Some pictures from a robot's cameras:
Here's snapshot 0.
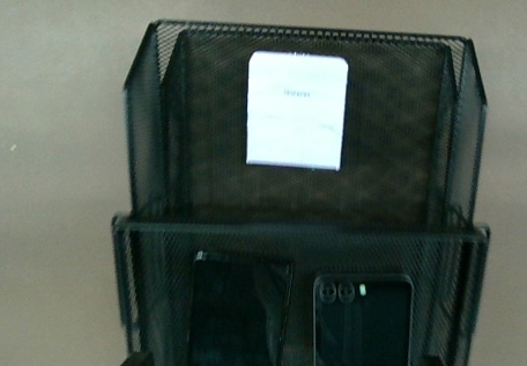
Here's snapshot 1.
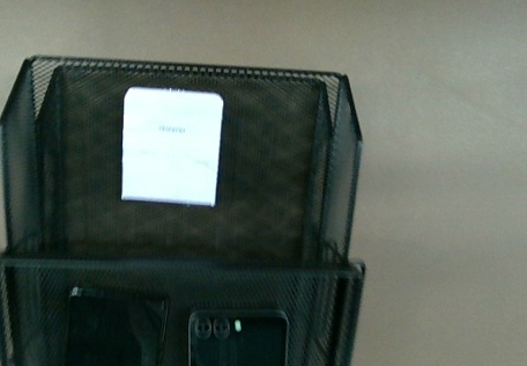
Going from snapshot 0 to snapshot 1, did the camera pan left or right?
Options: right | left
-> right
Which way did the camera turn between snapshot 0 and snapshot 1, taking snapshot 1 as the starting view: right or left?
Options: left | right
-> left
